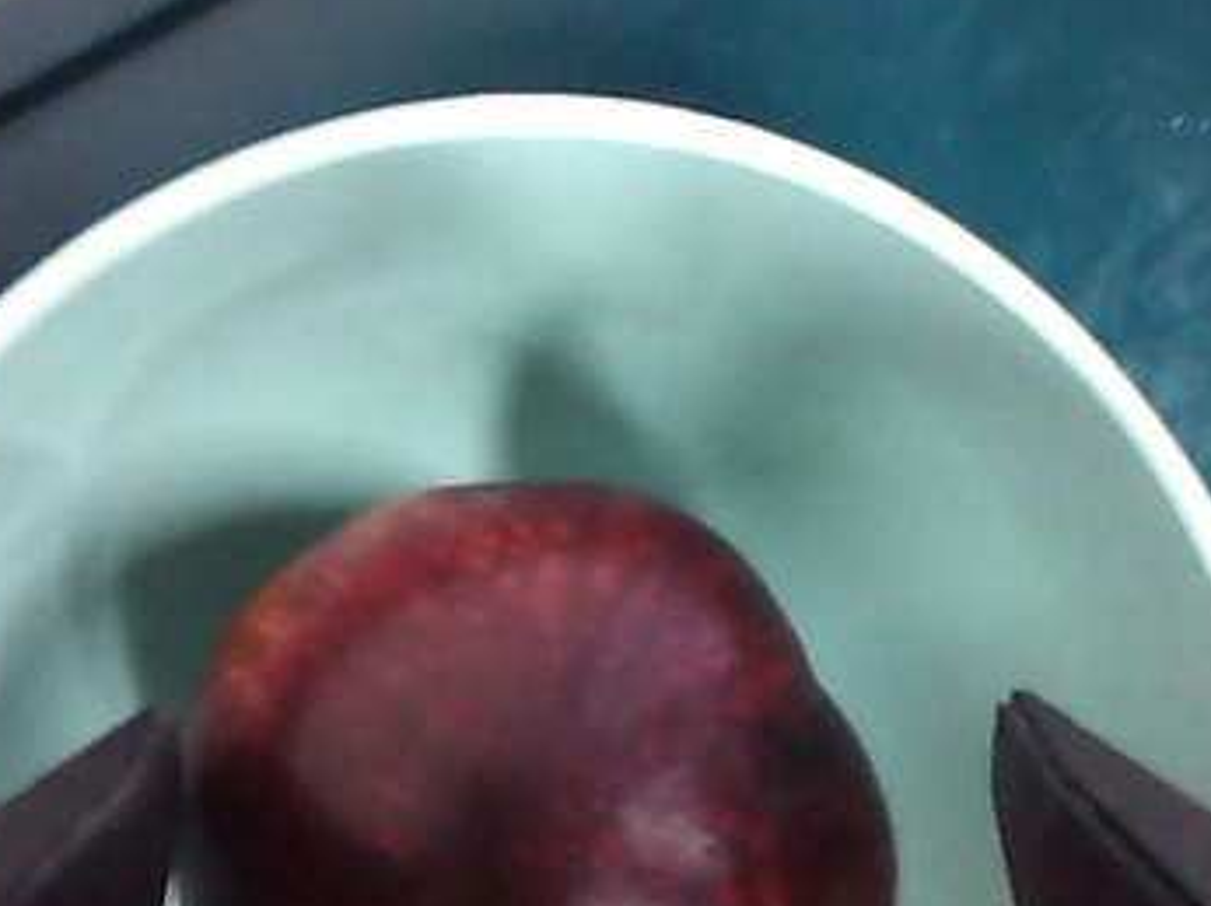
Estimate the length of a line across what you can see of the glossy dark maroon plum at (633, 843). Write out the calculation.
Actual size ≈ 5.5 cm
Endpoints: (187, 843), (894, 843)
Size in pixels = 894 - 187 = 707 px
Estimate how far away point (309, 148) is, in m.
0.123
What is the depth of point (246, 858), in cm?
11.6
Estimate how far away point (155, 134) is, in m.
0.179
